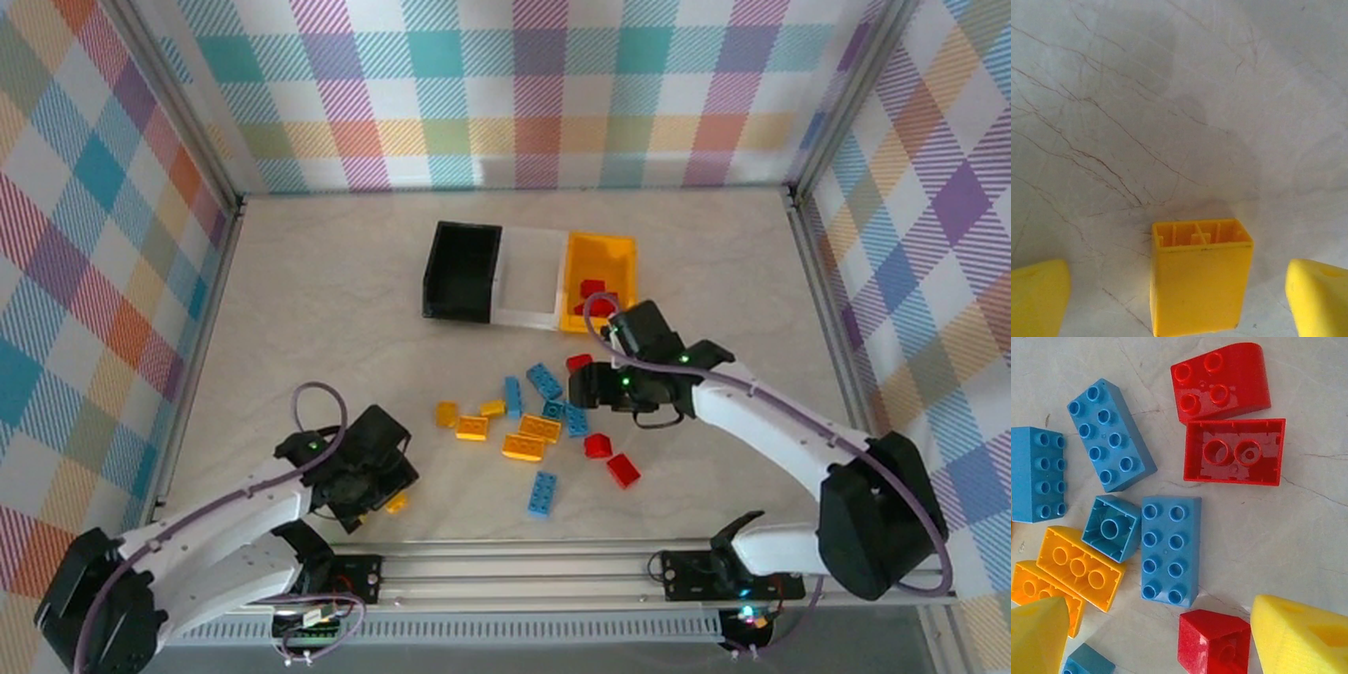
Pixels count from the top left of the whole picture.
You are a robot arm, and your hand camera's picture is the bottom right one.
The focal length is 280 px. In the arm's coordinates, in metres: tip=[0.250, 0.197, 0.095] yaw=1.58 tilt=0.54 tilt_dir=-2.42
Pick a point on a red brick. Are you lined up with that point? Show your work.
Red brick: pixel (1210, 640)
Spot straight below the gripper: (1208, 555)
Offset right in the picture ~ 0.007 m
Offset up in the picture ~ -0.039 m
Picture right, in the arm's axes = (cos(yaw), sin(yaw)) = (cos(1.58), sin(1.58)) = (-0.009, 1.000)
Picture up, in the arm's axes = (-sin(yaw), cos(yaw)) = (-1.000, -0.009)
Move = offset right * picture right + offset up * picture up = 0.007 * (-0.009, 1.000) + (-0.039) * (-1.000, -0.009) = (0.039, 0.007) m
Goal = tip + move = (0.250, 0.197) + (0.039, 0.007) = (0.289, 0.204) m
Distance to move = sqrt(0.039**2 + 0.007**2) = 0.040 m
Lined up (within 0.02 m)? 0.040 >= 0.02, so no
